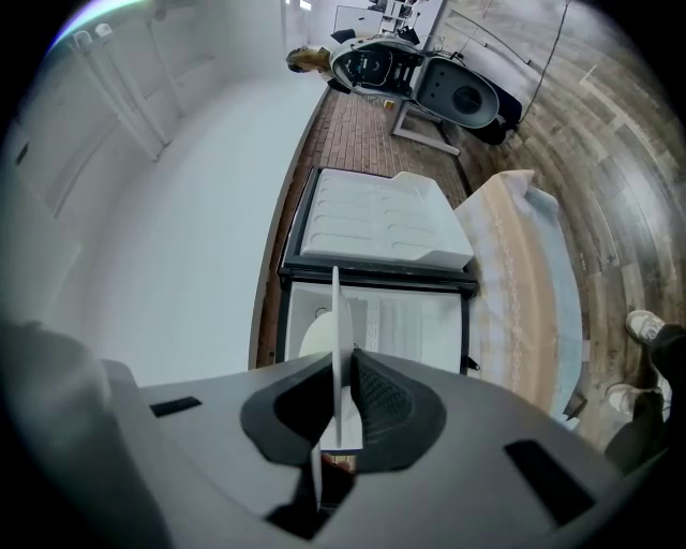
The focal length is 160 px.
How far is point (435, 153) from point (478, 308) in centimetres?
157.9

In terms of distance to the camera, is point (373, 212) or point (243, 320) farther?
point (243, 320)

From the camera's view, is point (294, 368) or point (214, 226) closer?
point (294, 368)

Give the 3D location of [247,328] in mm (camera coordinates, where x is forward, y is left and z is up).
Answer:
(562, 380, -211)

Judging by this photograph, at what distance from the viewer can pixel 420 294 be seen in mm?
373

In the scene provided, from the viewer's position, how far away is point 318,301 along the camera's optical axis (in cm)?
52.5

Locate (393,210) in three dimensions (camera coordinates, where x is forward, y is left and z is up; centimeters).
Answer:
(41.7, -13.5, 17.4)

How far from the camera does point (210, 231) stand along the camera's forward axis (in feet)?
2.08

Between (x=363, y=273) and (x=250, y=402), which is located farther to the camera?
(x=363, y=273)

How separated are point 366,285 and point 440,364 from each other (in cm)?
31.9

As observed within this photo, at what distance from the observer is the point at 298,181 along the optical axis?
90.5cm

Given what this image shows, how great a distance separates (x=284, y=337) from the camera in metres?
0.31

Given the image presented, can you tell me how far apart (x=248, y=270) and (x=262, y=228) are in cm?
19.7

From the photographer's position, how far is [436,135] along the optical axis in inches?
50.45

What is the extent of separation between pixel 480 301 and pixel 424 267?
0.688 ft

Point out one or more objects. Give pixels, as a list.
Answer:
- lace cloth (519, 288)
- plate (336, 322)

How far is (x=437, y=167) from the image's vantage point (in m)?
1.14

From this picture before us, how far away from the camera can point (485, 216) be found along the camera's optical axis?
35.6 centimetres
